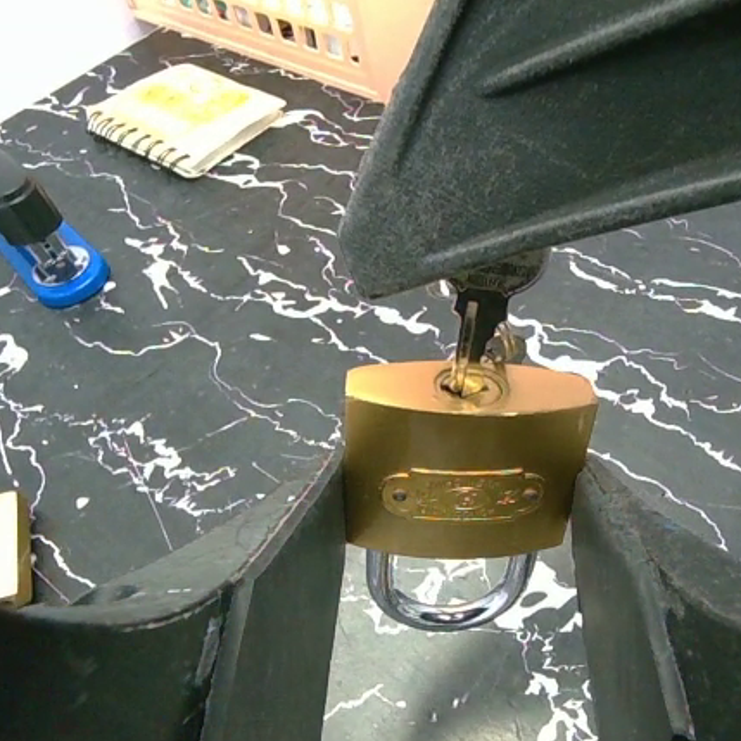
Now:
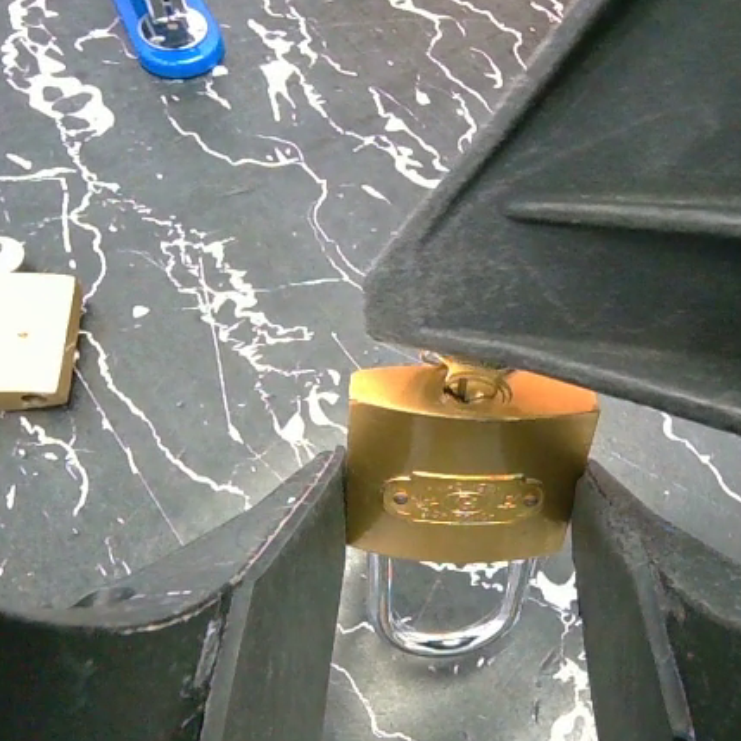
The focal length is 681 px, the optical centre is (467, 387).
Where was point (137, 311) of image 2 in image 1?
[80, 503]
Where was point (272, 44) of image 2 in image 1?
[148, 250]
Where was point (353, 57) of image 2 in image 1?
[218, 238]
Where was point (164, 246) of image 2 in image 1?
[92, 441]
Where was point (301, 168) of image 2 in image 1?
[195, 339]
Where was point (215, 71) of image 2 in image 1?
[105, 288]
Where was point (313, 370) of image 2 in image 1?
[243, 500]
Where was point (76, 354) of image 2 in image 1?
[33, 557]
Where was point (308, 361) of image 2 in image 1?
[237, 494]
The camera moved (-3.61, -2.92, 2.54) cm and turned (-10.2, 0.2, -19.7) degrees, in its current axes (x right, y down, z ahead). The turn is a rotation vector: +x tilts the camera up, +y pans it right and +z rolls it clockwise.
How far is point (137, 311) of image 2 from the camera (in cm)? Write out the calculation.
In image 1: (80, 503)
Lens distortion: small
Corrected for the turn = (80, 503) rotated by (10.2, -0.2, 19.7) degrees = (80, 245)
Parallax in y = 245 − 311 = -66 px
Pixels from centre = 245 − 387 = -142 px
Depth = (focal length × move down − pixels from centre × move ahead) / parallax = (681 × (-2.92) − (-142) × 2.54) / (-66) = (-1988.52 − (-360.68)) / (-66) = -1627.84 / (-66) = 24.7 cm
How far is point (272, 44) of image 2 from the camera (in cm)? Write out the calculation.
In image 1: (148, 250)
Lens distortion: small
Corrected for the turn = (148, 250) rotated by (10.2, -0.2, 19.7) degrees = (214, 10)
Parallax in x = 214 − 272 = -58 px
Pixels from centre = 214 − 467 = -253 px
Depth = (focal length × move right − pixels from centre × move ahead) / parallax = (681 × (-3.61) − (-253) × 2.54) / (-58) = (-2458.41 − (-642.62)) / (-58) = -1815.79 / (-58) = 31.3 cm
